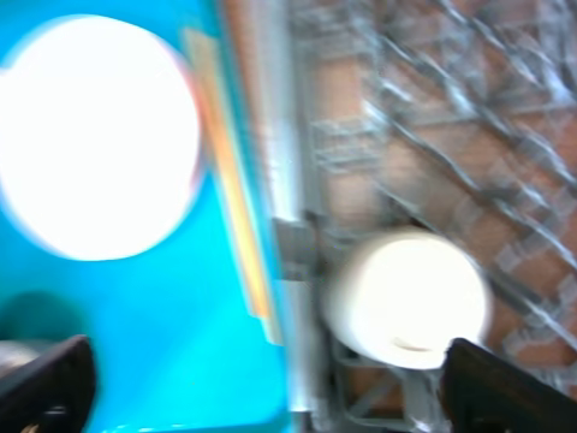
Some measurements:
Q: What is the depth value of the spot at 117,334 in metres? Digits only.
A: 0.328
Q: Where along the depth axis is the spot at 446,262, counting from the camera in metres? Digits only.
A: 0.169
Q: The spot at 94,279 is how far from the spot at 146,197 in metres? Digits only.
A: 0.090
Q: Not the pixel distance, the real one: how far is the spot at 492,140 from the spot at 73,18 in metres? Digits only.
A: 0.330
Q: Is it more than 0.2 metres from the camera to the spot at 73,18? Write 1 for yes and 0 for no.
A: 1
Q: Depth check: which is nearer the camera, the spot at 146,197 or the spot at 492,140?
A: spot at 492,140
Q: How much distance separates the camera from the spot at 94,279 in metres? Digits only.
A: 0.328
